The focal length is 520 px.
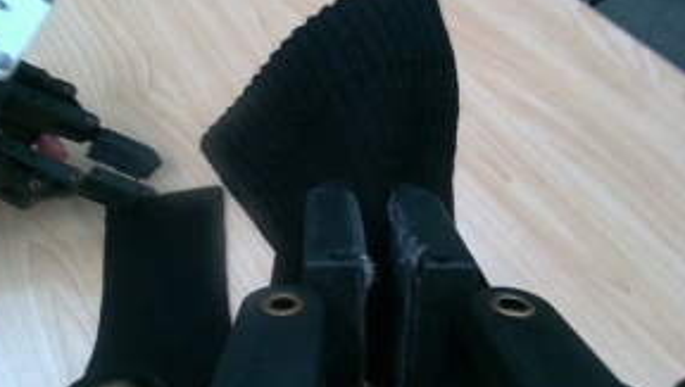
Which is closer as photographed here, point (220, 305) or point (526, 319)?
point (526, 319)

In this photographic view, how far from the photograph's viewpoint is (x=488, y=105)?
0.39 meters

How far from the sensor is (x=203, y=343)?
28.0 cm

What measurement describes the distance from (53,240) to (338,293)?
0.30 metres

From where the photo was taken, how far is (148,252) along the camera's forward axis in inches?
12.03

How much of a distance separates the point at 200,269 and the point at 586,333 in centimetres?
22.7

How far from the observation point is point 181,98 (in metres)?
0.38

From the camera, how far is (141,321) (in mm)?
283

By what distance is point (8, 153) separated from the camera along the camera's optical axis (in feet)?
0.81

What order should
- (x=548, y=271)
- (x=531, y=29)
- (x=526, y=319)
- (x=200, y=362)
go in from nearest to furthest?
(x=526, y=319)
(x=200, y=362)
(x=548, y=271)
(x=531, y=29)

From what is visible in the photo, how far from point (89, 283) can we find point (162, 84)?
16.1cm

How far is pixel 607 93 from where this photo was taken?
40.6 cm

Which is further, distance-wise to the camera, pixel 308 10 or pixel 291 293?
pixel 308 10

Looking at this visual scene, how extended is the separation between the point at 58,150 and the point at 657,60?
45.1 cm

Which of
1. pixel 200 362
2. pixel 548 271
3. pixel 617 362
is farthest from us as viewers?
pixel 548 271

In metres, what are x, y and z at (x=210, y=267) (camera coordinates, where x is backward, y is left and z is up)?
(-0.304, 0.079, -0.044)

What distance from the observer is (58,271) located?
0.30 m

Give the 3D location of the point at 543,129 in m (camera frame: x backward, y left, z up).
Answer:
(-0.382, -0.145, 0.046)

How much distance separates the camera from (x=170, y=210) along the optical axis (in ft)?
1.06

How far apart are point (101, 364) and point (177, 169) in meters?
0.13

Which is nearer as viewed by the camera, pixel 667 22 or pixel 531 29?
pixel 531 29

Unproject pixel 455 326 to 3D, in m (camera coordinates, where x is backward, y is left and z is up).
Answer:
(-0.073, -0.016, -0.019)

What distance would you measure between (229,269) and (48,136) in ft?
0.43
